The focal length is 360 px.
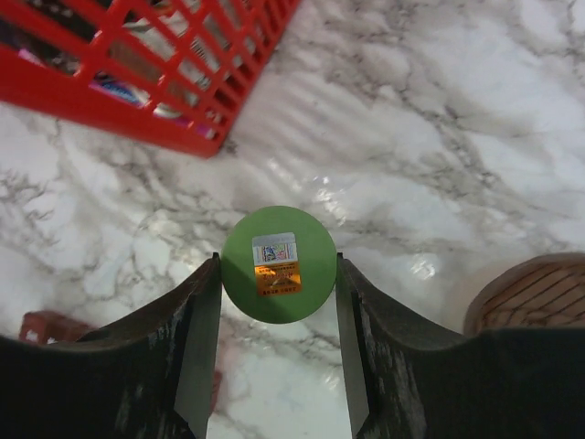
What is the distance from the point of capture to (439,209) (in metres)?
0.271

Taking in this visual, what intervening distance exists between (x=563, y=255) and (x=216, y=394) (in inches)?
10.40

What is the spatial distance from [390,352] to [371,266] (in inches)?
8.75

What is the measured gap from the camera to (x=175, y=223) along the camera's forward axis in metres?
0.325

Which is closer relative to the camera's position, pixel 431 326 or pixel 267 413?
pixel 431 326

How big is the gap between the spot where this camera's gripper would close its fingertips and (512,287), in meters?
0.105

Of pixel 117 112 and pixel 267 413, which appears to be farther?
pixel 267 413

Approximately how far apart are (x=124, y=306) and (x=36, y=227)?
135 millimetres

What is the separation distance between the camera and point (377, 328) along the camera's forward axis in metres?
0.079

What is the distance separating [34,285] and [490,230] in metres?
0.423

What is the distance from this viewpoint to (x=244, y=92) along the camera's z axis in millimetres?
298

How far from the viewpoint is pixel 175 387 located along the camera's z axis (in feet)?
0.269

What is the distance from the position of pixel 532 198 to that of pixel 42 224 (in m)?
0.444

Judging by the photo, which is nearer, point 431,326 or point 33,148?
point 431,326

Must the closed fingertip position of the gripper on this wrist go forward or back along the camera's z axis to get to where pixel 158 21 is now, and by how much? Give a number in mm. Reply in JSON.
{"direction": "forward", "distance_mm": 29}

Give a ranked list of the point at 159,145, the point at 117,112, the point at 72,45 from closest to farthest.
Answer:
the point at 72,45 < the point at 117,112 < the point at 159,145

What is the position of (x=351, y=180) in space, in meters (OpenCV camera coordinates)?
(0.046, -0.033, 0.290)

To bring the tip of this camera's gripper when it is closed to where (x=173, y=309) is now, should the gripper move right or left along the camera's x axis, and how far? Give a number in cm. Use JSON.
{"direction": "left", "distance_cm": 2.6}

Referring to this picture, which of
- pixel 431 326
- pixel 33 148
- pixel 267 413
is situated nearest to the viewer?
pixel 431 326

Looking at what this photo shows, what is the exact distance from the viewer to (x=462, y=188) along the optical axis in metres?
0.268

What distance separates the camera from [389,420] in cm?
6.8

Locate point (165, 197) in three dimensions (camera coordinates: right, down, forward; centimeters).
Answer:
(-11.9, -2.2, 33.0)

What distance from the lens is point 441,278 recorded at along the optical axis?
26.7 cm

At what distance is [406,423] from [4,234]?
0.454m

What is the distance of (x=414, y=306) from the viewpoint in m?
0.269

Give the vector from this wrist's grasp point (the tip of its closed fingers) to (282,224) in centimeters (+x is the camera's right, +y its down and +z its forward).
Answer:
(0.1, -1.8, 0.1)

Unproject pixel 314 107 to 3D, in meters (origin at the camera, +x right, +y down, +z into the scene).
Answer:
(0.017, -0.096, 0.303)
